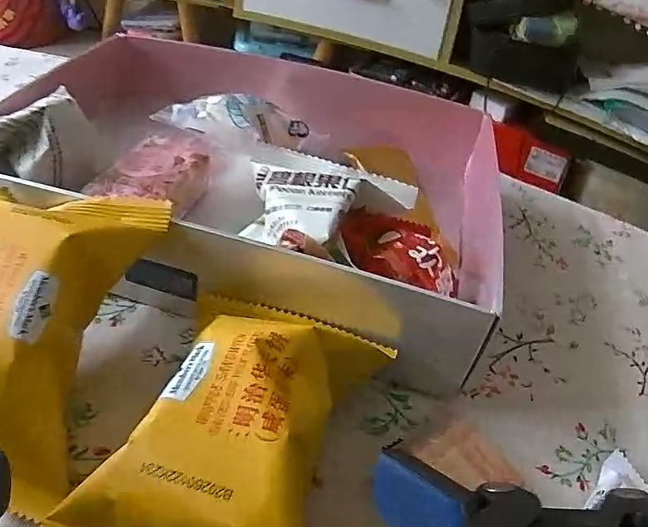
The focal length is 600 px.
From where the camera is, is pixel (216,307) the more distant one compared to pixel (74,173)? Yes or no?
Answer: No
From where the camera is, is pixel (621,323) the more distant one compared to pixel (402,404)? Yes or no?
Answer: Yes
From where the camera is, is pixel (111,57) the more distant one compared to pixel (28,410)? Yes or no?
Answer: Yes
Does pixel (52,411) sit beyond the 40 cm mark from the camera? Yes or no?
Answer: No
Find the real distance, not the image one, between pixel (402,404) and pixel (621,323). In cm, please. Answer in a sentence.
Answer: A string stretched from pixel (402,404) to pixel (621,323) would measure 15.8 cm.
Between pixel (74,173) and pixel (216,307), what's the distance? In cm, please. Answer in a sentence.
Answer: Pixel (216,307) lies at a distance from pixel (74,173) of about 9.9 cm.
